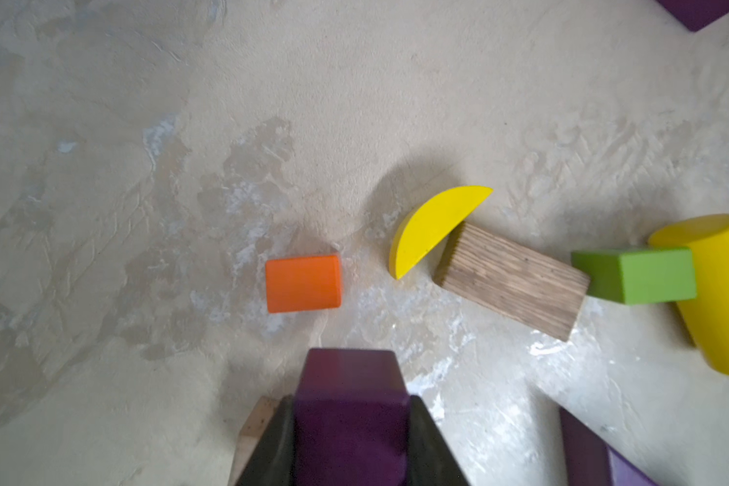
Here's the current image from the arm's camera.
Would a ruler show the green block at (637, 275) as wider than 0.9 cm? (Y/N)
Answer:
Y
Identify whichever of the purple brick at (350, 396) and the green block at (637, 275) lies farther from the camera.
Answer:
the green block
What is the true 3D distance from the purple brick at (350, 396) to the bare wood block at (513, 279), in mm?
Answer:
89 mm
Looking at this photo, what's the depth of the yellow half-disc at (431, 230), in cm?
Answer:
13.0 cm
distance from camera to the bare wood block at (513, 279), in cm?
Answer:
13.7 cm
